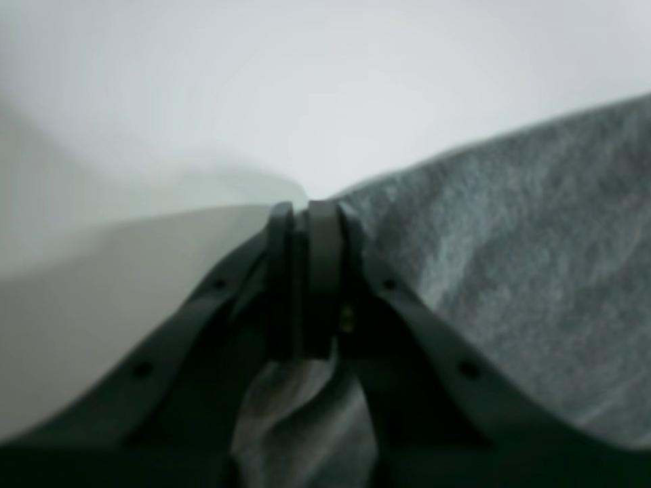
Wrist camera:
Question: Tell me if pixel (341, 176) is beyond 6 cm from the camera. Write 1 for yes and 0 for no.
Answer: 1

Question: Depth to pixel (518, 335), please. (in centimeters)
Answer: Around 13.6 cm.

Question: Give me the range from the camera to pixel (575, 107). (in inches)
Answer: Around 5.2 in.

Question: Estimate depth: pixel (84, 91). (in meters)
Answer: Around 0.116 m.

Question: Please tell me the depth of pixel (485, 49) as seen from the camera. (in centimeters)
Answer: Around 12.8 cm.

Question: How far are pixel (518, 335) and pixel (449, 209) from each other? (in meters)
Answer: Around 0.053 m.

